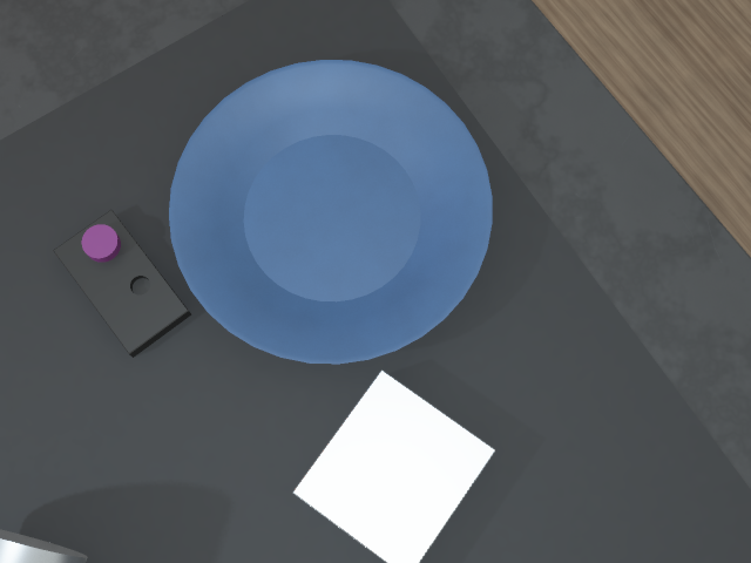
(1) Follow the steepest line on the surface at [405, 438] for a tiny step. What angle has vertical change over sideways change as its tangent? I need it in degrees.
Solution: 0
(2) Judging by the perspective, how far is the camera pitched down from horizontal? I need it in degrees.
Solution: 74
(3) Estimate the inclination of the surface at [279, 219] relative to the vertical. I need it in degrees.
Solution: 90
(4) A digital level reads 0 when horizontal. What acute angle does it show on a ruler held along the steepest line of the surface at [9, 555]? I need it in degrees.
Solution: 14
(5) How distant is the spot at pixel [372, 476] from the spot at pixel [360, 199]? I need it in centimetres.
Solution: 15.1
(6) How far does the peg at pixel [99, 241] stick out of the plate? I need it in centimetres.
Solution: 0.7
